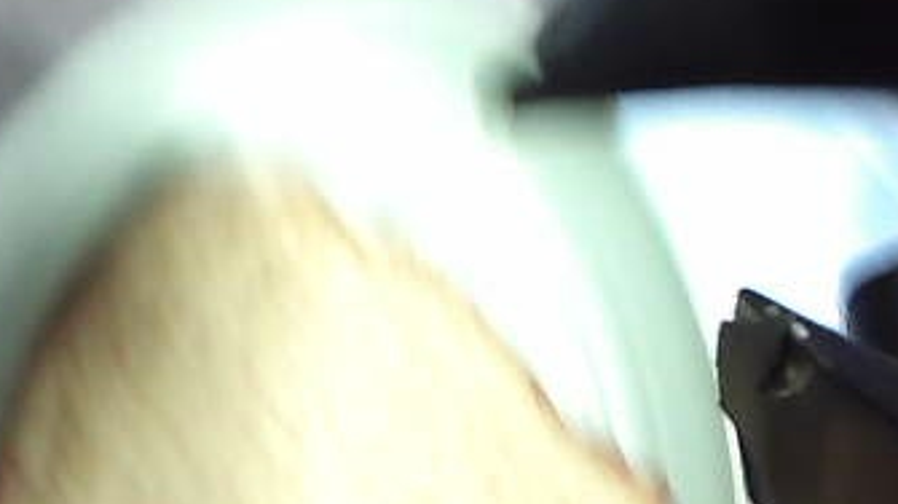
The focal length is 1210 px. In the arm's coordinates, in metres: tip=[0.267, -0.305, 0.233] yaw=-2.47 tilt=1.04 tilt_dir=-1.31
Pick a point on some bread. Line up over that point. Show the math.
Bread: at (304, 489)
Where the gripper would land: (155, 425)
Error right in the picture ≈ 0.019 m
Error up in the picture ≈ -0.007 m
Picture right, in the arm's axes = (cos(yaw), sin(yaw)) = (cos(-2.47), sin(-2.47)) = (-0.783, -0.622)
Picture up, in the arm's axes = (-sin(yaw), cos(yaw)) = (0.622, -0.783)
Move = error right * picture right + error up * picture up = 0.019 * (-0.783, -0.622) + (-0.007) * (0.622, -0.783) = (-0.019, -0.006) m
Goal = tip + move = (0.267, -0.305) + (-0.019, -0.006) = (0.248, -0.311) m
Length of the move = sqrt((-0.019)^2 + (-0.006)^2) = 0.01992 m
Lined up before the move (within 0.02 m)? 0.01992 < 0.02, so yes
